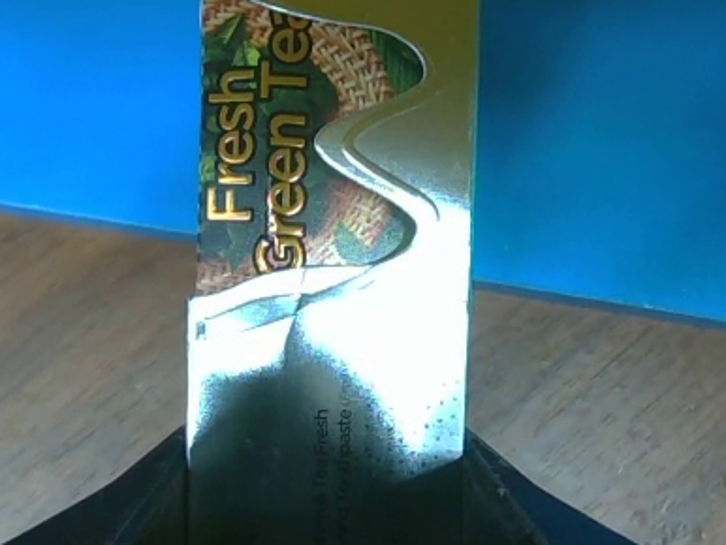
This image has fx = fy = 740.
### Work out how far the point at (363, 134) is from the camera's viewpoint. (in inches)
4.7

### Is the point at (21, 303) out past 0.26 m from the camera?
no

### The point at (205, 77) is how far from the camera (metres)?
0.119

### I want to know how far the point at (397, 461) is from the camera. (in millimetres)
117

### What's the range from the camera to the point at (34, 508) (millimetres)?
162

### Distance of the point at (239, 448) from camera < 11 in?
yes

